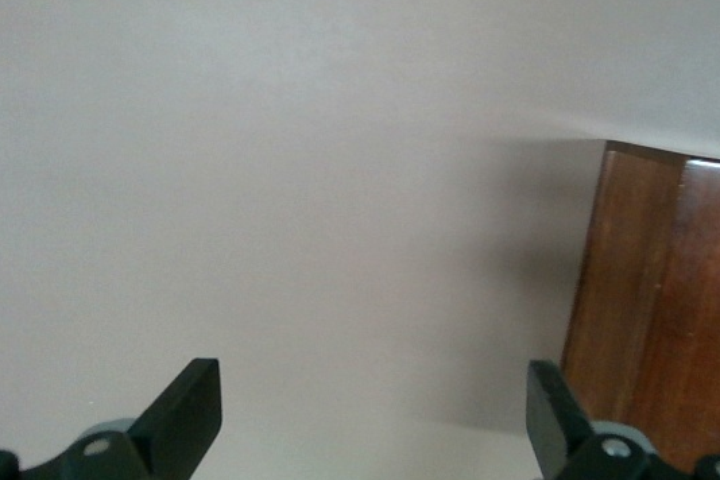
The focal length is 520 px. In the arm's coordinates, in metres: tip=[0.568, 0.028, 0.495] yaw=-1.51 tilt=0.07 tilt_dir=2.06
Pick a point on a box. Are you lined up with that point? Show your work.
Box: at (699, 321)
Going straight down, the gripper lands at: (422, 193)
Gap right in the image ≈ 0.245 m
Gap up in the image ≈ -0.089 m
Image right, in the arm's axes = (cos(yaw), sin(yaw)) = (cos(-1.51), sin(-1.51)) = (0.061, -0.998)
Image up, in the arm's axes = (-sin(yaw), cos(yaw)) = (0.998, 0.061)
Move = gap right × image right + gap up × image up = 0.245 × (0.061, -0.998) + (-0.089) × (0.998, 0.061) = (-0.074, -0.250) m
Goal = tip + move = (0.568, 0.028) + (-0.074, -0.250) = (0.494, -0.222) m
Distance to move = √((-0.074)² + (-0.250)²) = 0.261 m
Lined up (within 0.02 m)? 0.261 ≥ 0.02, so no
